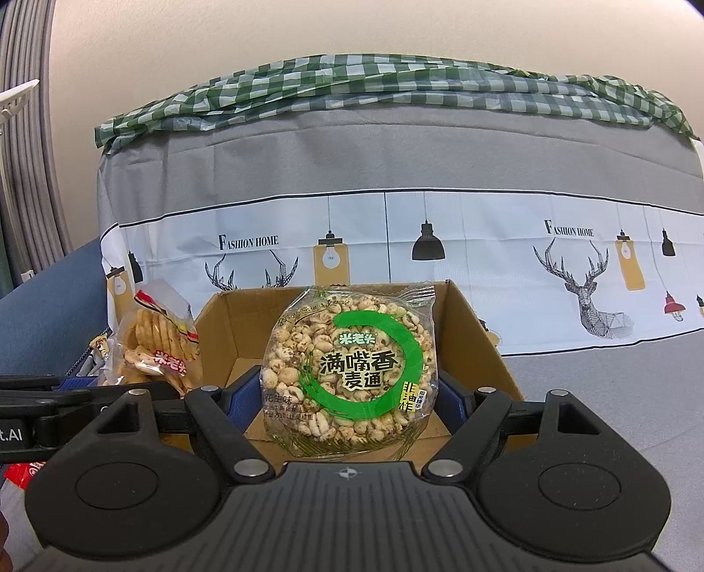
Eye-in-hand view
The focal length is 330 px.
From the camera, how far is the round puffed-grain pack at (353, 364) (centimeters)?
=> 12.8 cm
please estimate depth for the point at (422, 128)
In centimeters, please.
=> 53.2 cm
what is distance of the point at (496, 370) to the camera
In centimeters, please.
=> 24.1 cm
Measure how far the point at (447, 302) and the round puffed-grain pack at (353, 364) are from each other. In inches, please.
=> 10.5 in
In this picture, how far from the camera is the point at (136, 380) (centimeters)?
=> 12.6 cm
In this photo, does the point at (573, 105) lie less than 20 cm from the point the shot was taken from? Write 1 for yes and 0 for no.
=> 0
